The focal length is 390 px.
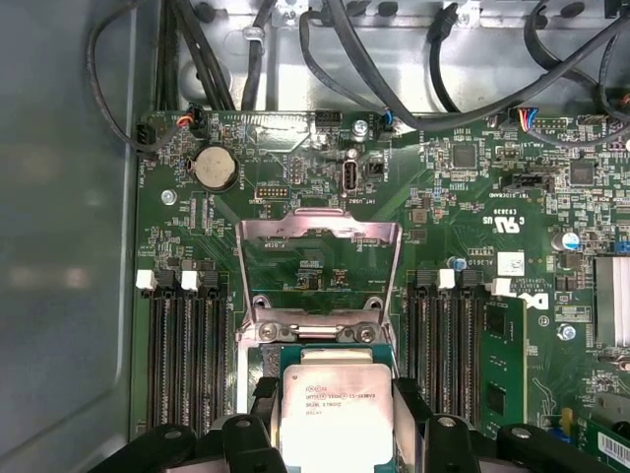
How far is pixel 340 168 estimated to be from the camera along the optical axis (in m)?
0.19

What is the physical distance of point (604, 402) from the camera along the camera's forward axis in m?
0.16

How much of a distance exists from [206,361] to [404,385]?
0.10 metres

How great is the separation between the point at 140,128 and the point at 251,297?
3.80 inches

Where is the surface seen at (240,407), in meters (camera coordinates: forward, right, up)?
(0.185, -0.034, -0.079)

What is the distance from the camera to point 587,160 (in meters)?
0.19

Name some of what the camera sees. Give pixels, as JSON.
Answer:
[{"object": "cpu cover", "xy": [317, 225]}]

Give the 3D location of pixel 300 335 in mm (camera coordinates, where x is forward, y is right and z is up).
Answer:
(182, -6, -44)

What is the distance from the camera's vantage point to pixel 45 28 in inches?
5.02

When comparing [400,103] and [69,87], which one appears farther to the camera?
[400,103]

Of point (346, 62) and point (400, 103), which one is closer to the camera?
point (400, 103)

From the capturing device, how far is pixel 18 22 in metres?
0.12

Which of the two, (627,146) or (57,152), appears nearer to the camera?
(57,152)

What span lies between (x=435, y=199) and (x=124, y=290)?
156mm

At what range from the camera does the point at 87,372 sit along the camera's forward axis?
158 millimetres

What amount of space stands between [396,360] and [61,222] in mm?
152

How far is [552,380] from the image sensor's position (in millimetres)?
186

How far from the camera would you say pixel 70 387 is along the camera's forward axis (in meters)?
0.15
